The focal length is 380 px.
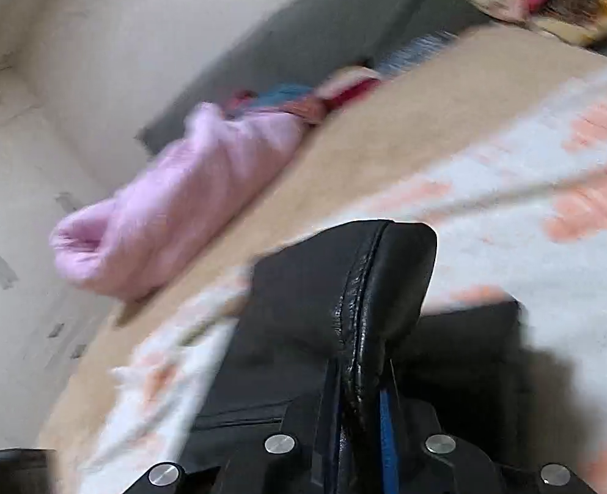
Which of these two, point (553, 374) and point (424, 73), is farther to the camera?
point (424, 73)

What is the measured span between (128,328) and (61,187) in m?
1.97

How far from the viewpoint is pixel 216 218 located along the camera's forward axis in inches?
43.15

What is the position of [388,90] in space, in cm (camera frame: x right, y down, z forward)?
(29.0, -57.0, 125.2)

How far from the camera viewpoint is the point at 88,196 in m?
2.59

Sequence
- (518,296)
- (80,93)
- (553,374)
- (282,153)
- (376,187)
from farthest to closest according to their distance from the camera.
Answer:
(80,93) > (282,153) > (376,187) > (518,296) > (553,374)

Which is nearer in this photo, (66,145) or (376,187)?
(376,187)

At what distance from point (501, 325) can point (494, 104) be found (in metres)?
0.58

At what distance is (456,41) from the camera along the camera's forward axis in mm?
1328

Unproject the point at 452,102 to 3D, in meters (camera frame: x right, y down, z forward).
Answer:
(0.316, -0.324, 0.734)

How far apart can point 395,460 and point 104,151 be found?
3.06 meters

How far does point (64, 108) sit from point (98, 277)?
221.9cm

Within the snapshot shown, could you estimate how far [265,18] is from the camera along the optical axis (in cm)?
186.1

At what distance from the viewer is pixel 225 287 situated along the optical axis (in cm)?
63.7

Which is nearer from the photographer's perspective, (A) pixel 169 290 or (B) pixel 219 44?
(A) pixel 169 290

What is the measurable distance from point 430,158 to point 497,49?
63.7cm

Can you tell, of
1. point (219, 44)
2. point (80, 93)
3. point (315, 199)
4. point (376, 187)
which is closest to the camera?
point (376, 187)

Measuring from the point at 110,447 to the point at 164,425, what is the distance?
6.68 inches

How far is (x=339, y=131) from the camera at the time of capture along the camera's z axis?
3.881 ft

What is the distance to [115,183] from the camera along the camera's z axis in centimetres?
271.5

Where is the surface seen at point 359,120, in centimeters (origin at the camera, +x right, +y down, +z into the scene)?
(16.9, -40.6, 114.9)

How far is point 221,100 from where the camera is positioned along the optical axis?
2.02 m

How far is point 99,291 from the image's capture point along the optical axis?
115.4 cm
